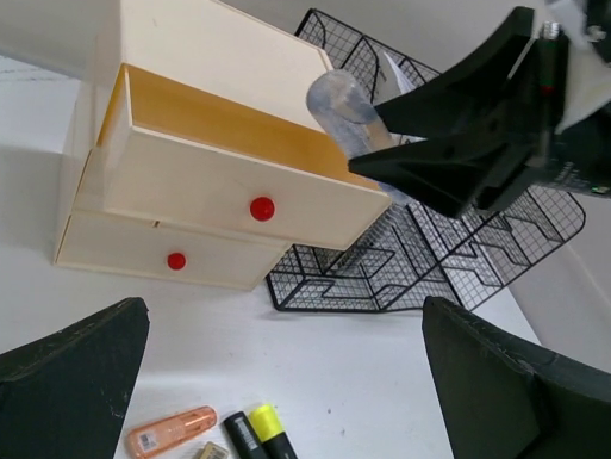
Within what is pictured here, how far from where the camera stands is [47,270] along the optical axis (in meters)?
0.45

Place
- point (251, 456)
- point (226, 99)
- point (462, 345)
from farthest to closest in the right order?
point (251, 456) > point (226, 99) > point (462, 345)

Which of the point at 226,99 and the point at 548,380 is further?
the point at 226,99

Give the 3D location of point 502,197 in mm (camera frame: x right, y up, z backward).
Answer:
(113, 18, -270)

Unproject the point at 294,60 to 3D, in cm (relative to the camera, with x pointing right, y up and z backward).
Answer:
(-1.1, 16.9, -47.7)

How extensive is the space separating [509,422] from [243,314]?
18.78 inches

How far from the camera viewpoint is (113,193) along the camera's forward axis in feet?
1.03

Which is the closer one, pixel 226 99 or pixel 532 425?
pixel 532 425

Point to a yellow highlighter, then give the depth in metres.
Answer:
[279,452], 0.439 metres

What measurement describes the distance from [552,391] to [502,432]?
0.91 inches

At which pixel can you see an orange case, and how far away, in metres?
(172, 433), 0.398 metres

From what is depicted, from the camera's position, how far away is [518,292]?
0.96 meters

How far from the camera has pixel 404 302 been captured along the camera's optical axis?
736 millimetres

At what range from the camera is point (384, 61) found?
61.5cm

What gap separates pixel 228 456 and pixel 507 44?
38.2cm

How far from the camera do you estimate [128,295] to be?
1.569 ft

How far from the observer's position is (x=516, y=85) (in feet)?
0.82

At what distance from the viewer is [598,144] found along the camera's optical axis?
240 millimetres

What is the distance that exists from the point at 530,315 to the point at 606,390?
3.153ft
